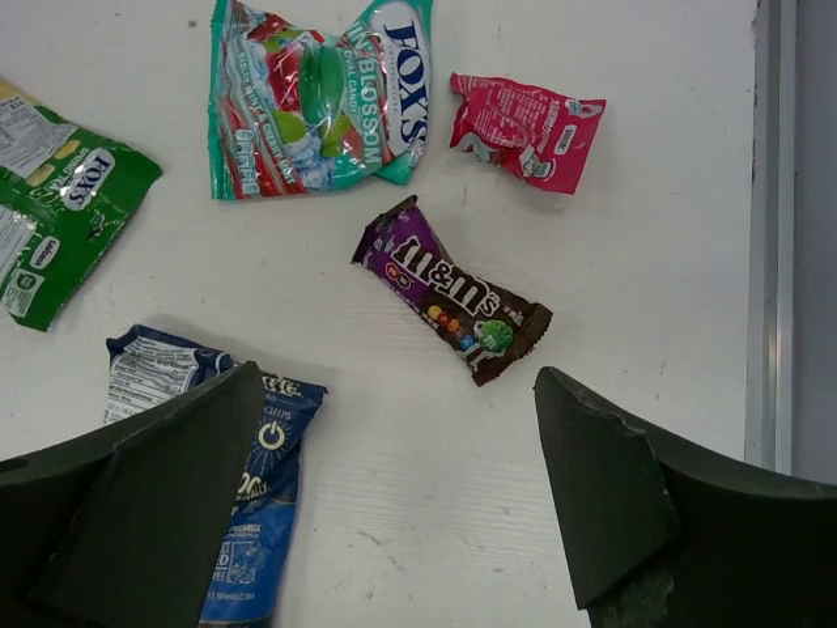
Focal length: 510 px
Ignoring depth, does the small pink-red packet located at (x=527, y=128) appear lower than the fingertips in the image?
Nope.
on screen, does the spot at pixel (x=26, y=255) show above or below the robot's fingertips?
The spot at pixel (x=26, y=255) appears above the robot's fingertips in the photo.
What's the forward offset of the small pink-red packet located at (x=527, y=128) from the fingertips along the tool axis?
Around 21.1 centimetres to go.
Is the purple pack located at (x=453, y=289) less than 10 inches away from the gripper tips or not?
yep
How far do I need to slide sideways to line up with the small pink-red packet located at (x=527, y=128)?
For the small pink-red packet located at (x=527, y=128): 7.2 centimetres right.
